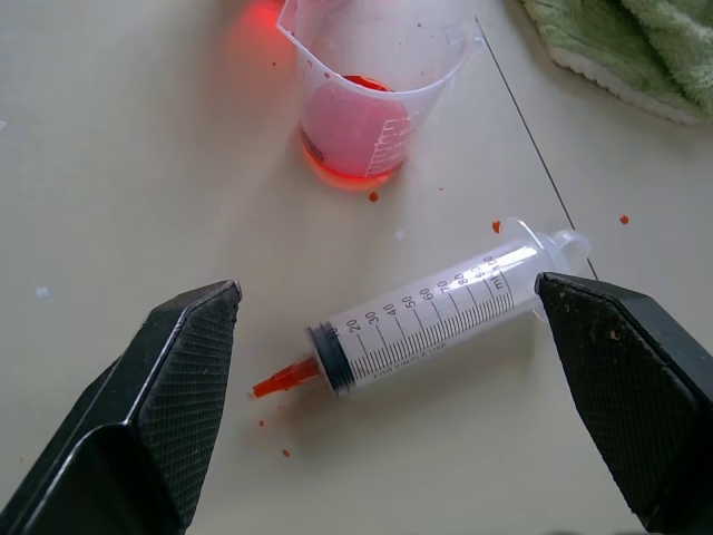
am i right that the syringe located at 433,319 is further from camera than point 667,47
Yes or no?
No.
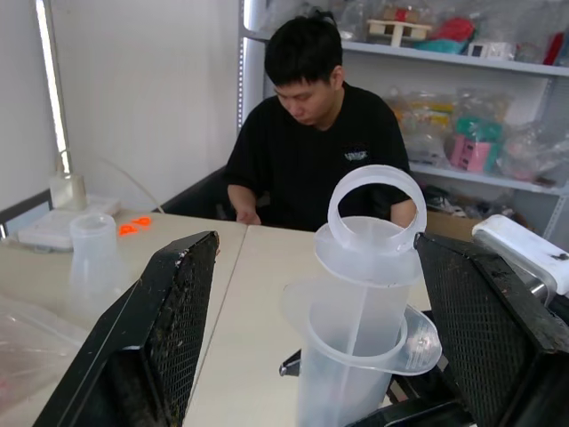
am i right that point 31,241 is further from camera than point 254,193
Yes or no?
No.
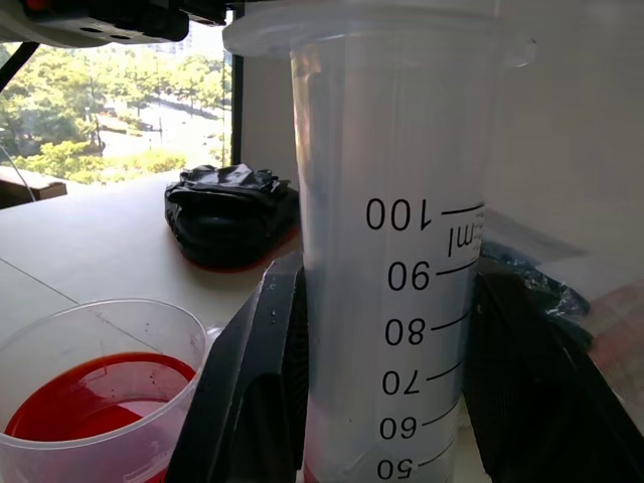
am i right that point 82,387 is further from camera than point 448,160
Yes or no?
Yes.
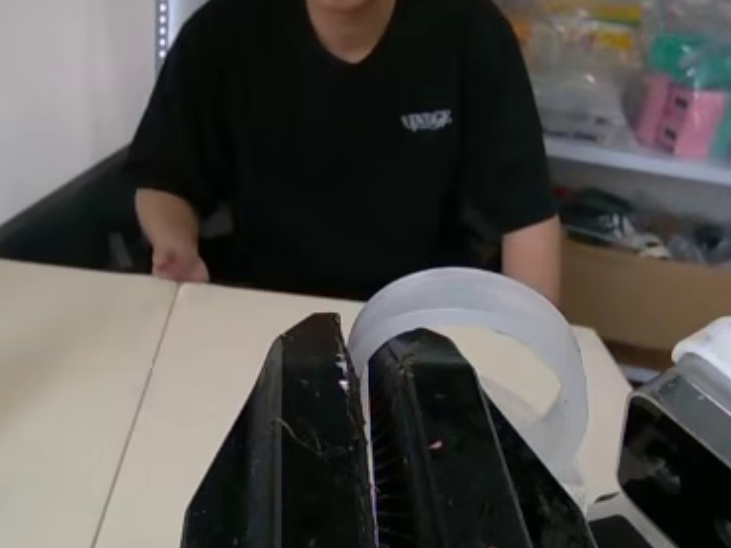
am i right that point 555,491 is further from camera than point 284,151
Yes or no?
No.
